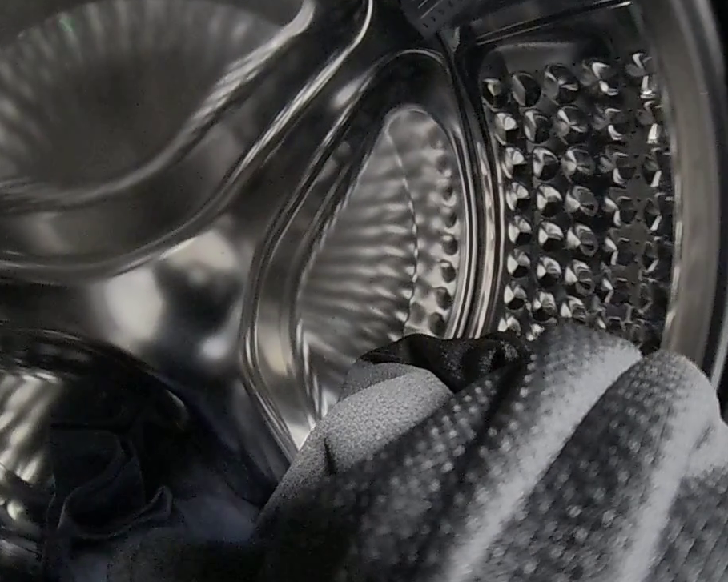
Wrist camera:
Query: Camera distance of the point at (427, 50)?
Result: 0.274 m.
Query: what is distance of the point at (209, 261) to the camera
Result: 0.231 m.
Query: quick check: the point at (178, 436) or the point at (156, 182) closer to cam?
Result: The point at (156, 182).
